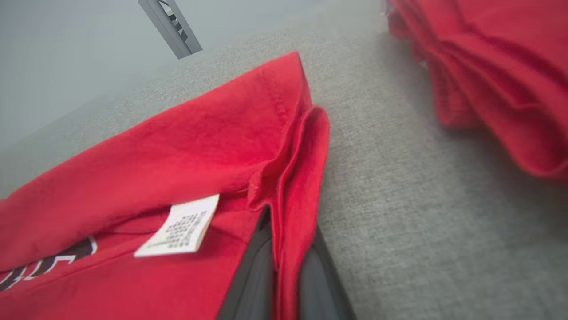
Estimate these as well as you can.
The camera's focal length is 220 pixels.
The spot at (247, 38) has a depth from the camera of 25.1 cm.
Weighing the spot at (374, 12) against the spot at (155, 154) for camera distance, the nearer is the spot at (155, 154).
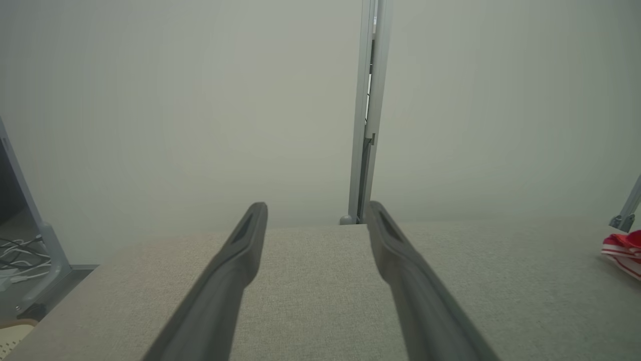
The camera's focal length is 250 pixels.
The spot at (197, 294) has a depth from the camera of 6.3 cm.
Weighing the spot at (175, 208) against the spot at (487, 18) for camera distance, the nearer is the spot at (487, 18).
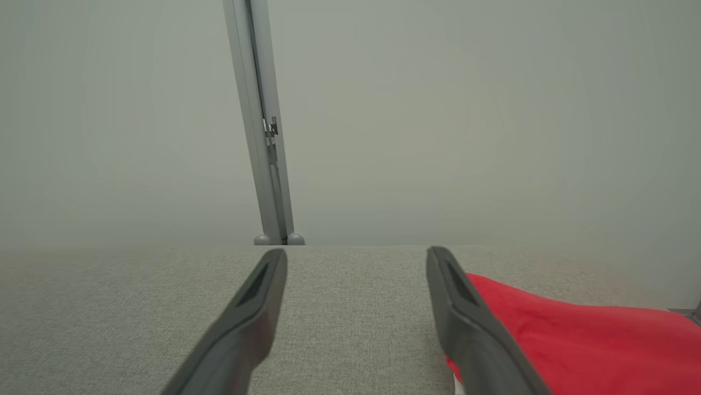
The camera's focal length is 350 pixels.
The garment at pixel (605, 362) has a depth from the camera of 22.8 cm.
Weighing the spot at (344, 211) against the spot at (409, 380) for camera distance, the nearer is the spot at (409, 380).
